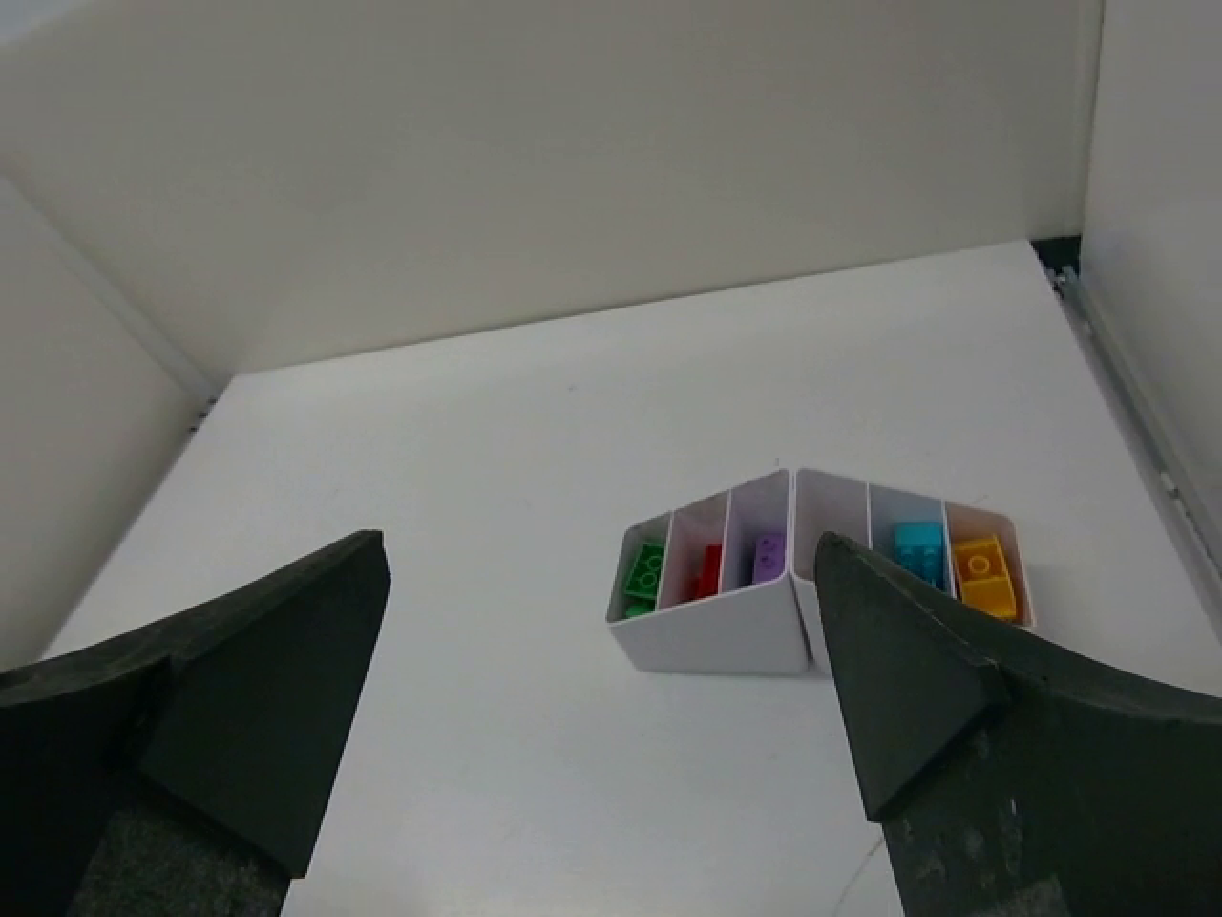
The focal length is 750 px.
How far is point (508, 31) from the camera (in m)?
0.721
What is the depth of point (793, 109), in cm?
75.4
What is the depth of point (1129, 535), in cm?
56.1
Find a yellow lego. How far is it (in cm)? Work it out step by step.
Position in the image: (986, 587)
Edges: (958, 588), (1009, 577)
Size in pixels = √((1009 - 958)² + (588 - 577)²) = 52 px
Real size ≈ 3.3 cm
Depth = focal length · real size / size in pixels = 750 · 3.3 / 52 = 47.6 cm
